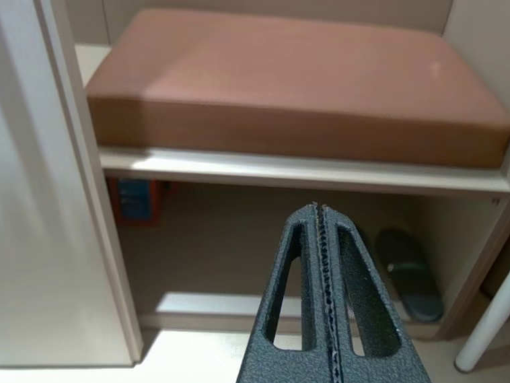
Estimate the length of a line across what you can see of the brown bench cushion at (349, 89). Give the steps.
Actual size ≈ 67.8 cm
Edges: (94, 74), (494, 98)
Apparent size = √((494 − 94)² + (98 − 74)²) = 401 px
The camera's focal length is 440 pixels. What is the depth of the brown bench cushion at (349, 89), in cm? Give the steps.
Distance = focal length × actual size / apparent size = 440 × 67.8 / 401 = 74.4 cm
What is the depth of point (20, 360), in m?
0.854
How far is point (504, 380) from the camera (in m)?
0.937
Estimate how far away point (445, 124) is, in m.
0.696
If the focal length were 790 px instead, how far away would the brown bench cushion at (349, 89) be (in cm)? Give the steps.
Distance = focal length × actual size / apparent size = 790 × 67.8 / 401 = 133.6 cm
